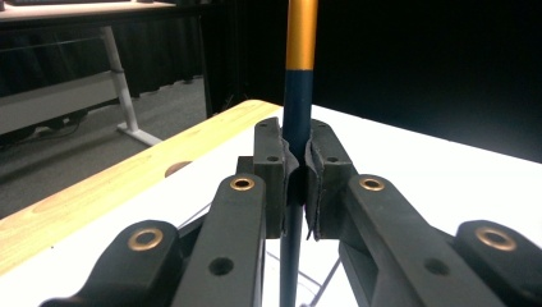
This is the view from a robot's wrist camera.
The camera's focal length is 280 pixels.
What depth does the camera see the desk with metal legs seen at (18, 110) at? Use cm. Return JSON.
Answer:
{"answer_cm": 126}
